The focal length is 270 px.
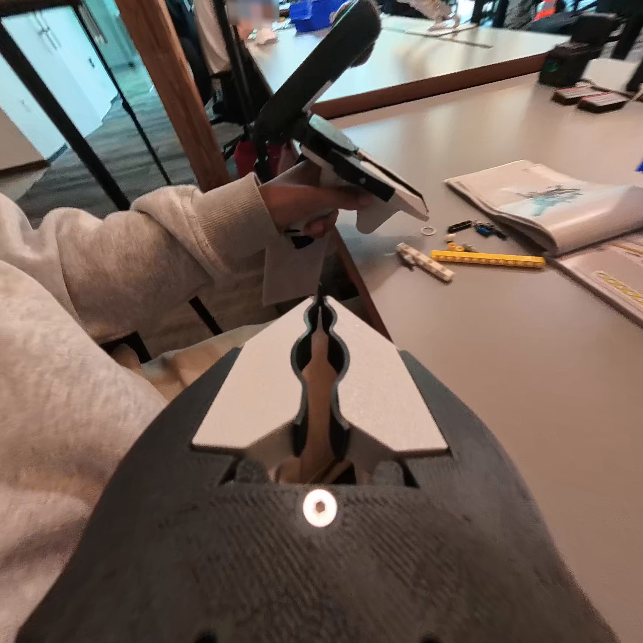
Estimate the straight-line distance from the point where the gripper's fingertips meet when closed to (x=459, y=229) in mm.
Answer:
245

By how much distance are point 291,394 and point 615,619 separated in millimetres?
195

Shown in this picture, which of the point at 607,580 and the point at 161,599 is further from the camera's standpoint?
the point at 607,580

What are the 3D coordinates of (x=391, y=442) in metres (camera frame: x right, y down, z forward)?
(0.017, 0.029, 0.065)

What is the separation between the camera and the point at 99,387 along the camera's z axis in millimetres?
172

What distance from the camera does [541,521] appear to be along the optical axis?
5.2 cm

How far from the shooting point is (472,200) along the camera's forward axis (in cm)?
34.9

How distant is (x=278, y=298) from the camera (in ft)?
3.04

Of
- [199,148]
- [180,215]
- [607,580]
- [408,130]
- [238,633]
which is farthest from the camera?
[199,148]

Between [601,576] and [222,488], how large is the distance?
0.20m

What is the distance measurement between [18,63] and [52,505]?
54.3 centimetres

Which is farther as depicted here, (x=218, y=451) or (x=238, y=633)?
(x=218, y=451)

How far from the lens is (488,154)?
0.42 meters

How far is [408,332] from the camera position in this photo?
0.24 meters

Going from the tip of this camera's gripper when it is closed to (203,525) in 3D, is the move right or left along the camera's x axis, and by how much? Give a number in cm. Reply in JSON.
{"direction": "left", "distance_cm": 2.1}

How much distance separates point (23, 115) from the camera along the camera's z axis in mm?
2786

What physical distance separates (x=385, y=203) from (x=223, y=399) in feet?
0.87

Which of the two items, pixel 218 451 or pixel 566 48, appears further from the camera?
pixel 566 48

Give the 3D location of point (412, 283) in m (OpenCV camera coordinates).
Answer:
(0.092, -0.038, 0.273)

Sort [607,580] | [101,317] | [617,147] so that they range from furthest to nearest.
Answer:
1. [617,147]
2. [101,317]
3. [607,580]

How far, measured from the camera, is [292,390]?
7.9 cm

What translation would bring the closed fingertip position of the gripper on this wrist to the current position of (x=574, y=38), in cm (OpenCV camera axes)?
(50.7, -55.3, 38.9)

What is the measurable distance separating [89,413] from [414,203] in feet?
1.04

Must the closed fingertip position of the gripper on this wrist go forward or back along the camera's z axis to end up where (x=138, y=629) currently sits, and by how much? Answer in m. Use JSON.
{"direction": "back", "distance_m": 0.115}

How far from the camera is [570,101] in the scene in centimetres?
49.1

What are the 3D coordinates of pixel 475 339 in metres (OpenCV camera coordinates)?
(0.129, 0.015, 0.226)

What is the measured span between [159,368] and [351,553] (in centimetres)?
34.6
